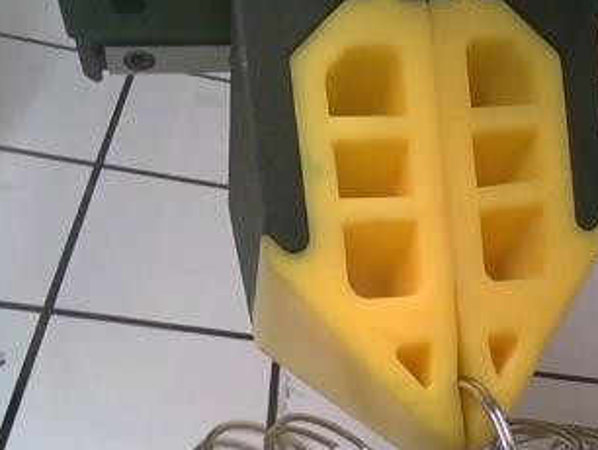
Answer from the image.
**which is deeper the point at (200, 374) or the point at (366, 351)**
That would be the point at (200, 374).

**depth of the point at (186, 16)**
The point at (186, 16) sits about 5.4 in away.

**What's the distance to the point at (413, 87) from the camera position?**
4.2 in or so.

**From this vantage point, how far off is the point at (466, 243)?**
4.1 in from the camera.

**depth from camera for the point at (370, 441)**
Close to 12.9 in.

